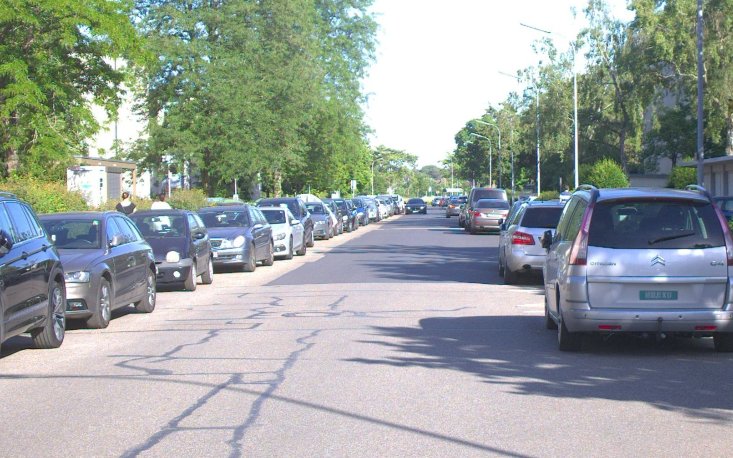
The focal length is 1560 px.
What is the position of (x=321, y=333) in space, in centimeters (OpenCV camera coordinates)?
(-50, 116, 1740)

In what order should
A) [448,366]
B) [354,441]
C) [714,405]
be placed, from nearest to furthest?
[354,441]
[714,405]
[448,366]

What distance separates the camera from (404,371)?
44.4 feet

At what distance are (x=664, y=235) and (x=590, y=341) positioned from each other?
1.33 meters

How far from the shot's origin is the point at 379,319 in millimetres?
19538

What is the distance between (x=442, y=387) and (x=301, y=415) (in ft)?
6.26

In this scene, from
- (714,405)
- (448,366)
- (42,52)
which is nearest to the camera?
(714,405)

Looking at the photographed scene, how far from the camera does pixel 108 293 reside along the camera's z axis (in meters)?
18.6

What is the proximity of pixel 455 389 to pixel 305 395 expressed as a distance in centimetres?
124

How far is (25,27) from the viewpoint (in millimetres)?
43990

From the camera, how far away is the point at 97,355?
50.4ft

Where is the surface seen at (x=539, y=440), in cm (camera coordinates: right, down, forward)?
(107, 131, 967)

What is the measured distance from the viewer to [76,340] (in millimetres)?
17114

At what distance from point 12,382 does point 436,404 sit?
4.01m

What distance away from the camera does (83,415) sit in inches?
437

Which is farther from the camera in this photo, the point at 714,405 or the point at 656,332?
the point at 656,332

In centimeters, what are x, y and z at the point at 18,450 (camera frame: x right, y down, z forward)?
(-211, 134, 952)

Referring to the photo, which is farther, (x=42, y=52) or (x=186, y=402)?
(x=42, y=52)

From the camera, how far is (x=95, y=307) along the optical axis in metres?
18.6

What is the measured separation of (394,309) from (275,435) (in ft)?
37.9

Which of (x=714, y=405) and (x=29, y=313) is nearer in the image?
(x=714, y=405)

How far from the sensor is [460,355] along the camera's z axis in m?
14.9

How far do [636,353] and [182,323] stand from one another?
6514 millimetres
